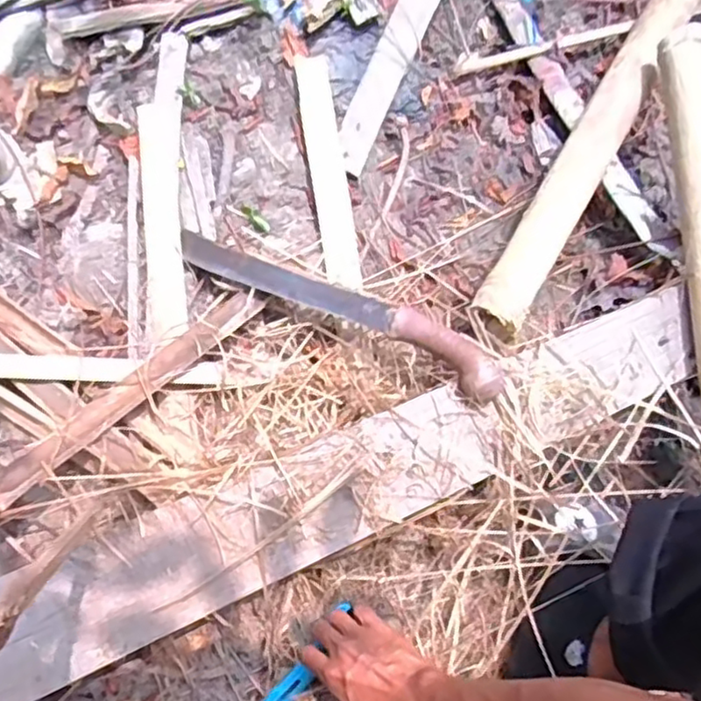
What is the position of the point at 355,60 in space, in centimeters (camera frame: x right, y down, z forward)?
(0.5, -35.4, 89.6)

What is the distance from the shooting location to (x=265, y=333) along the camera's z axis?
2.519 feet

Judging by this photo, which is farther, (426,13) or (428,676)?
(426,13)

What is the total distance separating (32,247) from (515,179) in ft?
1.947

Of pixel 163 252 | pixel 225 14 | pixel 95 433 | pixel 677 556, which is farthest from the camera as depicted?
pixel 225 14

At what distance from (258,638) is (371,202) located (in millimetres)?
524

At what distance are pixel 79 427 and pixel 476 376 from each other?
15.36 inches

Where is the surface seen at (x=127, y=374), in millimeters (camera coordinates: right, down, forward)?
(-235, 28, 707)

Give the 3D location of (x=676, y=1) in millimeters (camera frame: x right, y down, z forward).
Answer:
(393, -414, 889)

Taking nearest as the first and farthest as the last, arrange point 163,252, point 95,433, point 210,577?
point 210,577
point 95,433
point 163,252

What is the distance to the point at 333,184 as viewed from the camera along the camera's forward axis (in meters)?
0.847

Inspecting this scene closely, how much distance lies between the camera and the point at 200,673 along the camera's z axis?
641 mm

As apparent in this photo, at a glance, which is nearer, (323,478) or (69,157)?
(323,478)

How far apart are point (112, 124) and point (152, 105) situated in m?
0.055

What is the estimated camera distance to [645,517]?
21.04 inches

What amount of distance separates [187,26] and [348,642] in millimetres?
776

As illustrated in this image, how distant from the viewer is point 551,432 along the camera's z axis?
65.5 centimetres

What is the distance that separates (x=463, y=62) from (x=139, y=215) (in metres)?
0.466

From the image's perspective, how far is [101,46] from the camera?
913 millimetres

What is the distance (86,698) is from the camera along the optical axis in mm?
628

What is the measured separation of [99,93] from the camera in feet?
2.904

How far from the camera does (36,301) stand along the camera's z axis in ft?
2.570

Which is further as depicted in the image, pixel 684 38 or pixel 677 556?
pixel 684 38
